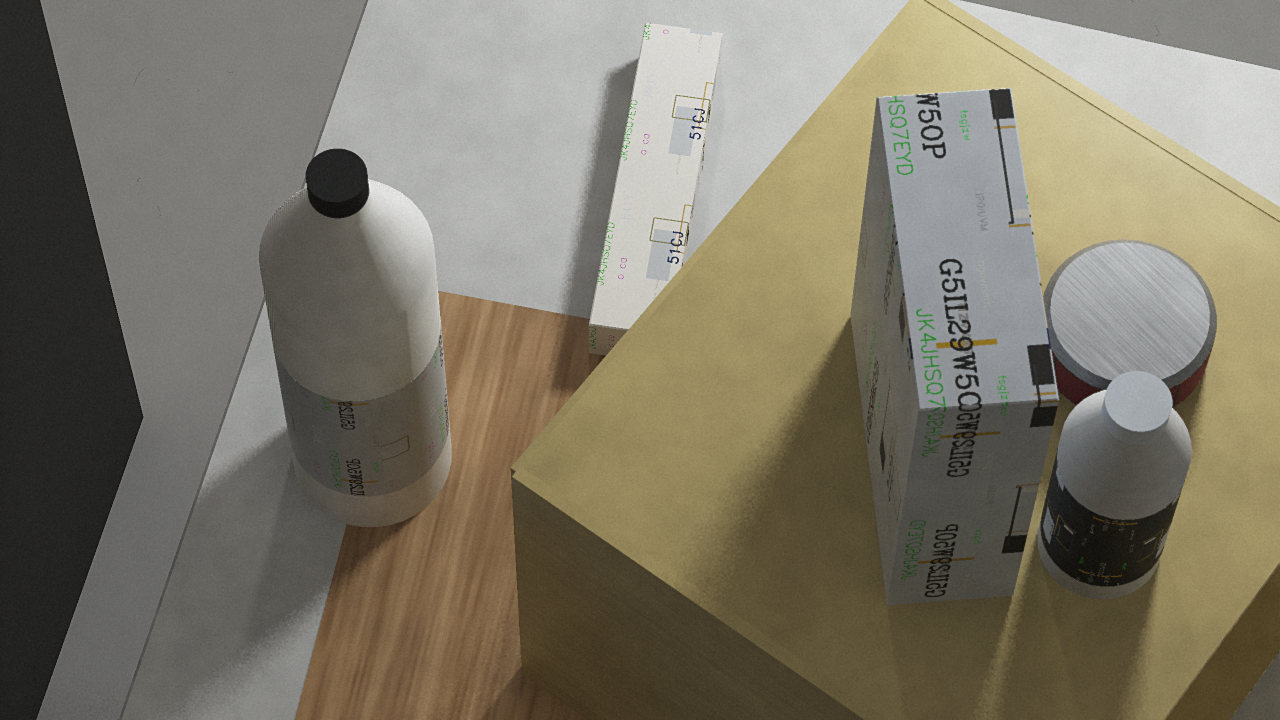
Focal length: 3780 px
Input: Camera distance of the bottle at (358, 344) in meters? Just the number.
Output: 1.9
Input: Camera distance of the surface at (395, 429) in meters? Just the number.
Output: 2.0
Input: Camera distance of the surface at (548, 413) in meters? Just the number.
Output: 2.1
